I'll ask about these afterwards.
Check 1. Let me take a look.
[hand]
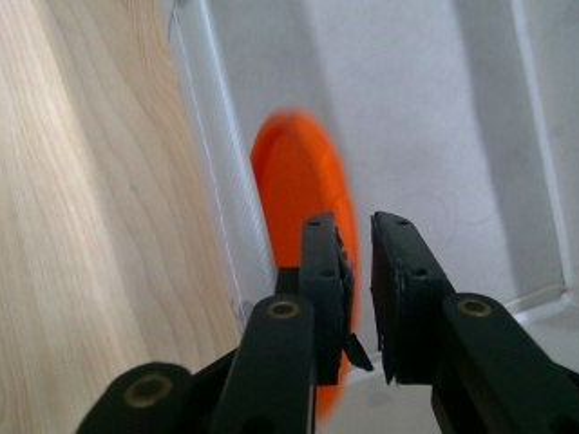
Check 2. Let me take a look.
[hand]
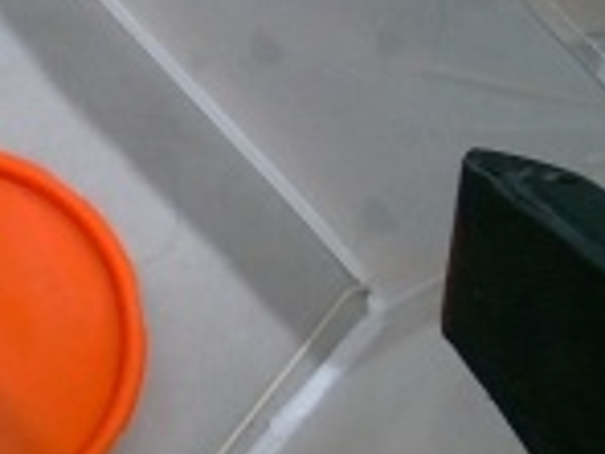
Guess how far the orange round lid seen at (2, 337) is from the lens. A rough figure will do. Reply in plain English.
Somewhere near 326mm.

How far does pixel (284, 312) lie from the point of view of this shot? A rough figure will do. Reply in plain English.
About 418mm from the camera.

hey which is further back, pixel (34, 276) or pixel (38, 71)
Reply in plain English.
Looks like pixel (38, 71).

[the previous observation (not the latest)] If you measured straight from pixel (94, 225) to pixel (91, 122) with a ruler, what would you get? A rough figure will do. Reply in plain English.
Estimated: 69mm.

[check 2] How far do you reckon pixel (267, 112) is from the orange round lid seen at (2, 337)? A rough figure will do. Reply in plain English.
170mm or so.

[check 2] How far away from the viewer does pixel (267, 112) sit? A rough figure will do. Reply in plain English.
429mm from the camera.

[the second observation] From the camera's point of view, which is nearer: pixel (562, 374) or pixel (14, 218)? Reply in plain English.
It's pixel (562, 374).

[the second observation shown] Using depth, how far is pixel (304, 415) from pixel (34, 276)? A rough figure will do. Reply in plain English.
That's roughly 134mm.

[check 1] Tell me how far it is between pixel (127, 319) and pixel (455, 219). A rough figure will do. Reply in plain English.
~255mm

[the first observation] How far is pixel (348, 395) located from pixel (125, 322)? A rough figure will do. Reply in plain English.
Just about 172mm.

